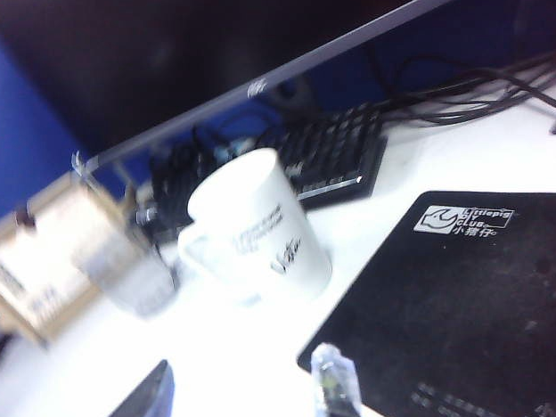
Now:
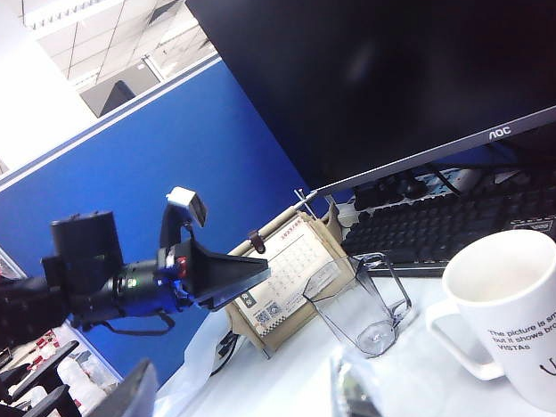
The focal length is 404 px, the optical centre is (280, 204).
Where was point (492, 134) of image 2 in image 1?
[251, 87]
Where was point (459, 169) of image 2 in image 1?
[243, 141]
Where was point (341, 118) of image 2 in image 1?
[111, 77]
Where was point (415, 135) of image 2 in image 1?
[185, 94]
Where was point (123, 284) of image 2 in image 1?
out of view
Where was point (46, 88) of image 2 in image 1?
out of view
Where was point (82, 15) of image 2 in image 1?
out of view
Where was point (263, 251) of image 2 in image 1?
[32, 230]
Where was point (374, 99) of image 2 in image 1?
[140, 55]
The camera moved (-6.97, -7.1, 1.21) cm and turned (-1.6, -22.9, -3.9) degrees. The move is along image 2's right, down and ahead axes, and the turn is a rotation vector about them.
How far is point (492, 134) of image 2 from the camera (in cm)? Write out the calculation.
Match in image 1: (251, 87)
Lens distortion: small
Without the rotation = (251, 87) rotated by (1.6, 22.9, 3.9) degrees = (427, 71)
Parallax in x = 427 - 492 = -65 px
Pixels from centre = 427 - 280 = 147 px
Depth = (focal length * move right - pixels from centre * move ahead) / parallax = (404 * (-6.97) - 147 * 1.21) / (-65) = (-2815.88 - 177.87) / (-65) = -2993.75 / (-65) = 46.1 cm
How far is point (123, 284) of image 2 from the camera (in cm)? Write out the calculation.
Match in image 1: out of view, so can't triangulate
Estimated depth: about 41.9 cm
